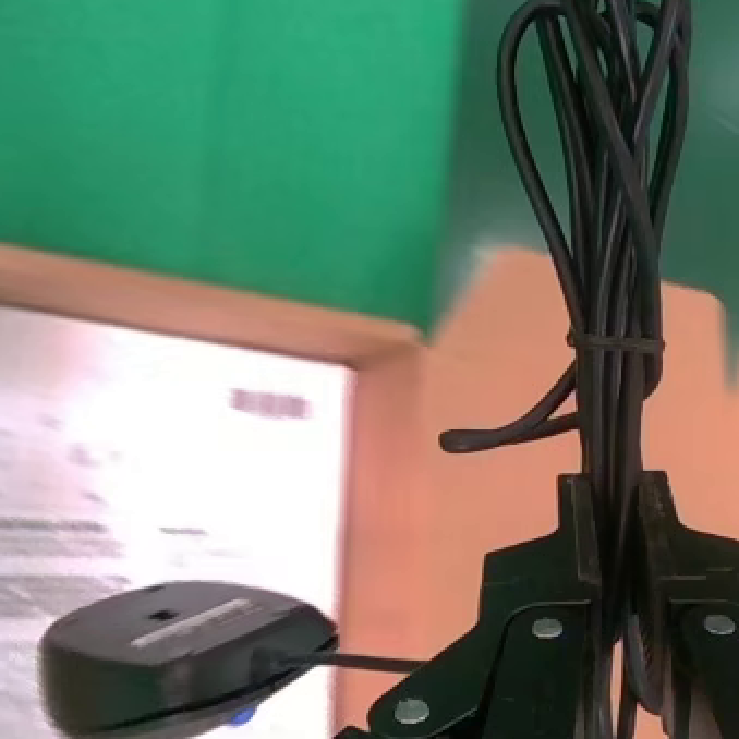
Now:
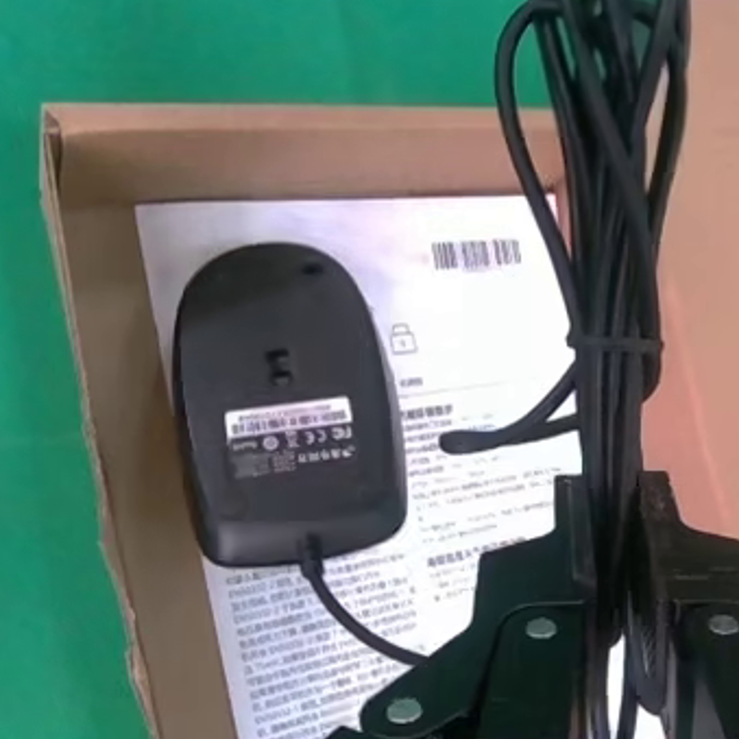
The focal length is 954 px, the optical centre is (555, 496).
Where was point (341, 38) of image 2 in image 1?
[199, 193]
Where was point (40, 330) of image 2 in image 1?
out of view
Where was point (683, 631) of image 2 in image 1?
on the gripper
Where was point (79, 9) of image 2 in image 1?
out of view
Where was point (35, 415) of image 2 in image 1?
out of view
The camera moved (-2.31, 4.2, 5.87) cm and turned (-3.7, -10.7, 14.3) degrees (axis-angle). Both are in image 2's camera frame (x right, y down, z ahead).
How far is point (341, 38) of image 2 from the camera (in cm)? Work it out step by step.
Match in image 1: (199, 193)
Lens distortion: small
With the camera's turn undone = (199, 193) rotated by (3.7, 10.7, -14.3) degrees = (317, 217)
Parallax in y = 217 - 38 = 179 px
Pixels from centre = 217 - 496 = -279 px
Depth = (focal length * move down - pixels from centre * move ahead) / parallax = (954 * 4.2 - (-279) * 5.87) / 179 = (4006.8 - (-1637.73)) / 179 = 5644.53 / 179 = 31.5 cm
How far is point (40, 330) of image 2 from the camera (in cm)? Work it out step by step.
Match in image 1: out of view, so can't triangulate
Depth ≈ 26.0 cm
